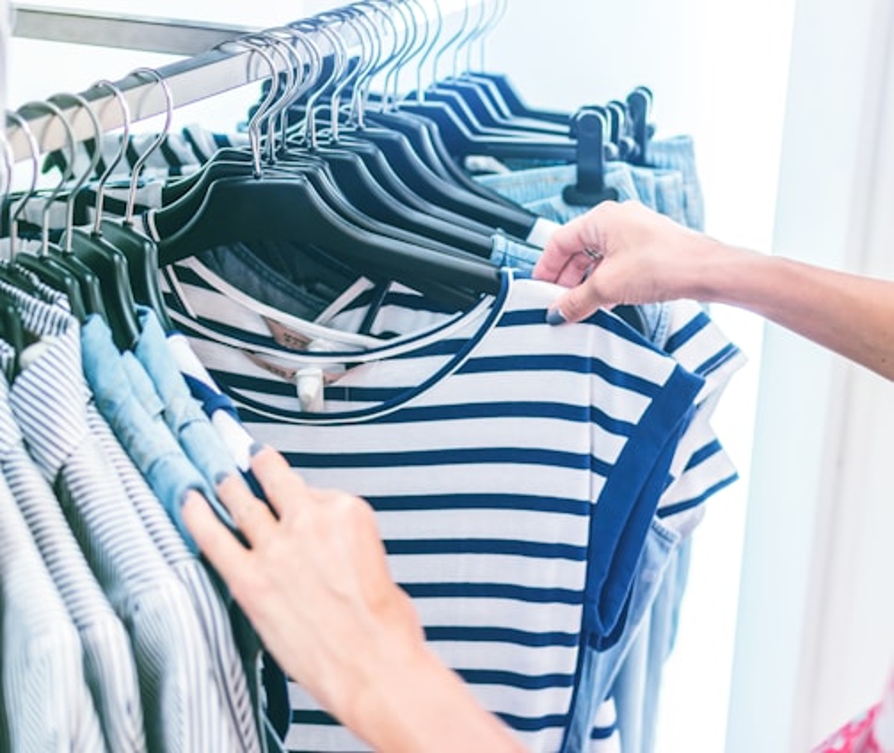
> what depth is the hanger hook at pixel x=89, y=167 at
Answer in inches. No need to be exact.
It's about 52 in away.
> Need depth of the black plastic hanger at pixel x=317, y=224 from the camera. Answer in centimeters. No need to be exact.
I'd estimate 145 cm.
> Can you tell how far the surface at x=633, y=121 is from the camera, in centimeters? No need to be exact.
About 188 cm from the camera.
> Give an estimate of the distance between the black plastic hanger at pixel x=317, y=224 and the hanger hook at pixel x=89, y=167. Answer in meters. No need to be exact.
I get 0.20 m.
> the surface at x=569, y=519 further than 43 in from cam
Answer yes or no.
yes
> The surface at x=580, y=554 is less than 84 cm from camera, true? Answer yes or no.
no
